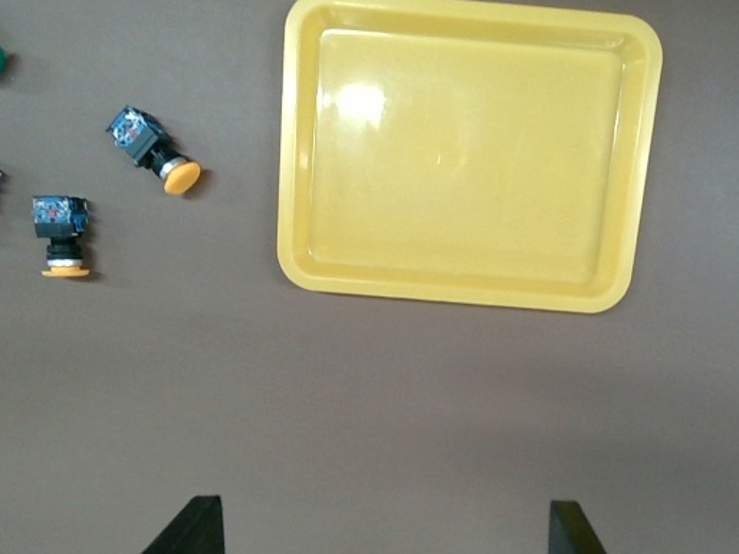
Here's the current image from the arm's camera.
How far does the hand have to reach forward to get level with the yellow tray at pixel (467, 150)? about 38.6 centimetres
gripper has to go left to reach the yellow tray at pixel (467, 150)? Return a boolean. false
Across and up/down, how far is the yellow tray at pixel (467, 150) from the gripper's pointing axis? right 5.3 centimetres, up 16.8 centimetres
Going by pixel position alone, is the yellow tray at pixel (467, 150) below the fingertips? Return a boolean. false
